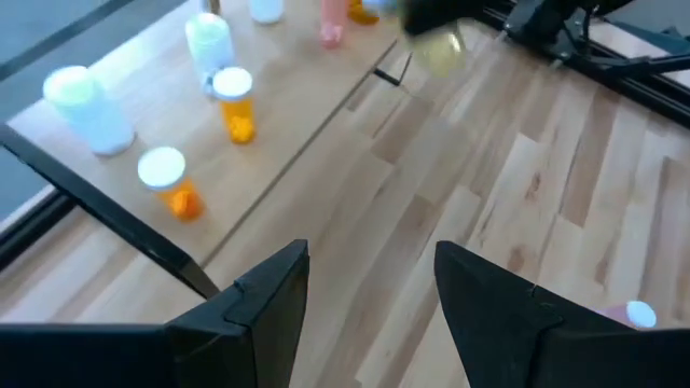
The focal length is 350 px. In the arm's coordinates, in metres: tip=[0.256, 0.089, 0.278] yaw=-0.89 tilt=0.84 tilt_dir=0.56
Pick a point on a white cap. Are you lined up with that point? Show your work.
White cap: at (162, 162)
Going straight down, the gripper lands at: (320, 343)
Error right in the image: about -0.111 m
Error up in the image: about 0.082 m
Image right, in the arm's axes = (cos(yaw), sin(yaw)) = (cos(-0.89), sin(-0.89)) = (0.629, -0.777)
Image up, in the arm's axes = (-sin(yaw), cos(yaw)) = (0.777, 0.629)
Move = error right * image right + error up * image up = -0.111 * (0.629, -0.777) + 0.082 * (0.777, 0.629) = (-0.006, 0.138) m
Target = tip + move = (0.256, 0.089) + (-0.006, 0.138) = (0.250, 0.227) m
Length of the move = sqrt((-0.006)^2 + 0.138^2) = 0.138 m
Lined up (within 0.02 m)? 0.138 >= 0.02, so no
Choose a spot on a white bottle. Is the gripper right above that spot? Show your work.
White bottle: at (82, 102)
Going straight down, the gripper lands at: (320, 343)
Error right in the image: about -0.176 m
Error up in the image: about 0.130 m
Image right, in the arm's axes = (cos(yaw), sin(yaw)) = (cos(-0.89), sin(-0.89)) = (0.629, -0.777)
Image up, in the arm's axes = (-sin(yaw), cos(yaw)) = (0.777, 0.629)
Move = error right * image right + error up * image up = -0.176 * (0.629, -0.777) + 0.130 * (0.777, 0.629) = (-0.010, 0.219) m
Target = tip + move = (0.256, 0.089) + (-0.010, 0.219) = (0.246, 0.308) m
Length of the move = sqrt((-0.010)^2 + 0.219^2) = 0.219 m
Lined up (within 0.02 m)? 0.219 >= 0.02, so no
